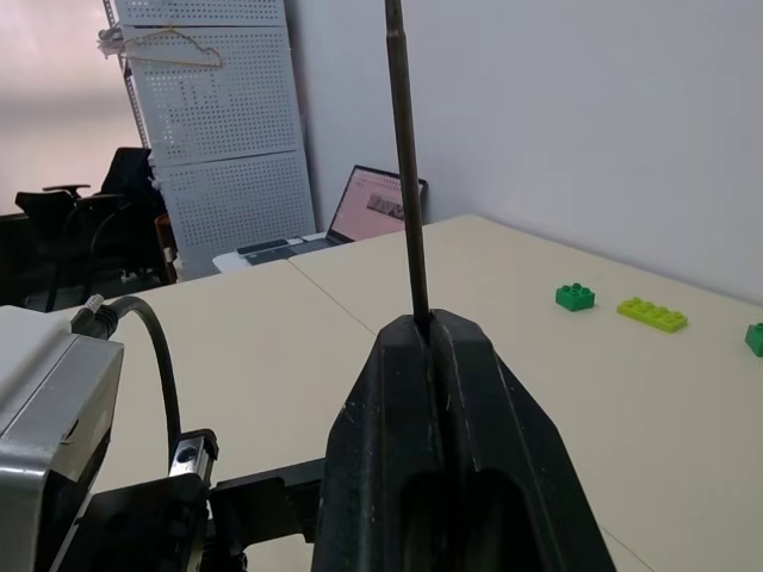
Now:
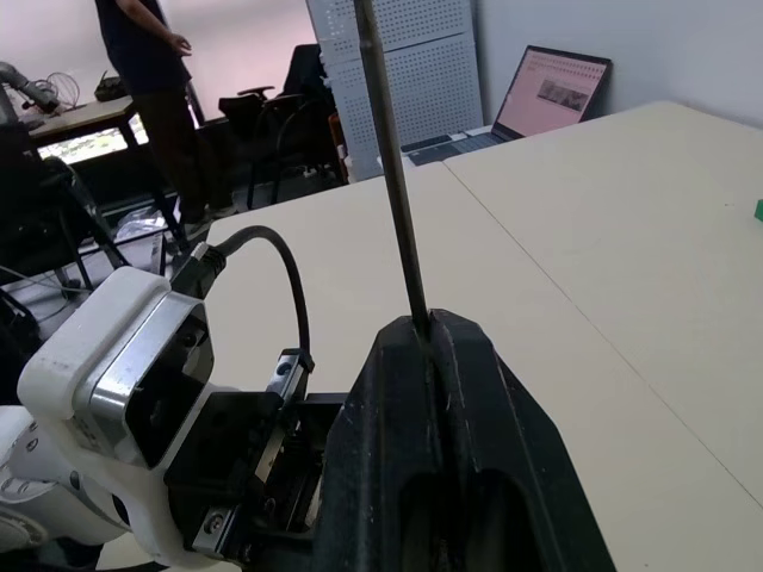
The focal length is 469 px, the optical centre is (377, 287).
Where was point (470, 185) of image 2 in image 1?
[317, 280]
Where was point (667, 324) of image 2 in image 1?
hidden
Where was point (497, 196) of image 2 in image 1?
[345, 289]
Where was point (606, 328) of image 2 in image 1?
hidden
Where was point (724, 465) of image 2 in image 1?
hidden
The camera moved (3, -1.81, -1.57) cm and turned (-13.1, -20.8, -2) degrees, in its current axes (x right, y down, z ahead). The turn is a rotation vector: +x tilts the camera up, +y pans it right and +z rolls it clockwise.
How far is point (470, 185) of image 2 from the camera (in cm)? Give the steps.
Same point in image 1: (317, 280)
Lens distortion: small
Corrected for the turn = (317, 280) rotated by (13.1, 20.8, 2) degrees = (494, 169)
Parallax in x = 494 - 470 = 24 px
Pixels from centre = 494 - 377 = 117 px
Depth = (focal length · move right - pixels from centre · move ahead) / parallax = (469 · 3 - 117 · (-1.57)) / 24 = (1407 - (-183.69)) / 24 = 1590.69 / 24 = 66.3 cm
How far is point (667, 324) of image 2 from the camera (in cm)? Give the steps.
Same point in image 1: hidden, so can't triangulate
Depth by eye ≈ 37.3 cm
